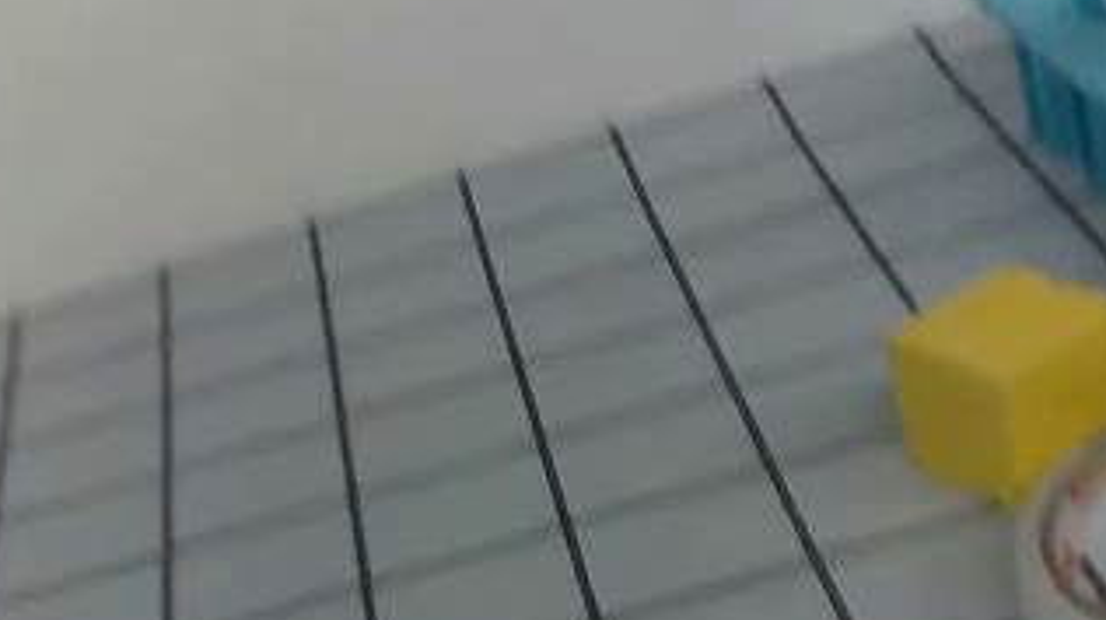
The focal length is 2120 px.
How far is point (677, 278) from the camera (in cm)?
60.1
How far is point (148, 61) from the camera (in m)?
0.668
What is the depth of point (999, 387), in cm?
44.4
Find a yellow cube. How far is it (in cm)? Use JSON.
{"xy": [1009, 369], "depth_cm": 44.3}
